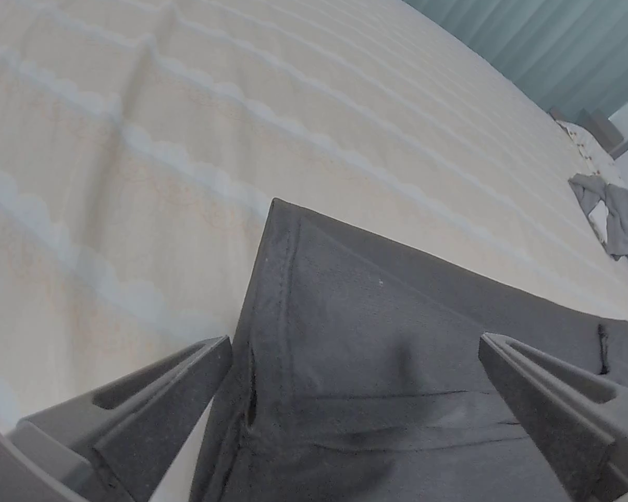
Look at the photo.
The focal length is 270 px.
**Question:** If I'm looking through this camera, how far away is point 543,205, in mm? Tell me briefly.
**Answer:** Relative to the camera, point 543,205 sits at a depth of 330 mm.

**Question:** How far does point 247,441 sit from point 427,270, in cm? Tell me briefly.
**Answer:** Going straight from point 427,270 to point 247,441 covers 14.3 cm.

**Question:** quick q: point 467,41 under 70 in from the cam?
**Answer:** yes

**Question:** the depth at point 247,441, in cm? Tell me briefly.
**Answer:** The camera sees point 247,441 at a depth of 9.8 cm.

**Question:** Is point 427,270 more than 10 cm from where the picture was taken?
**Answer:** yes

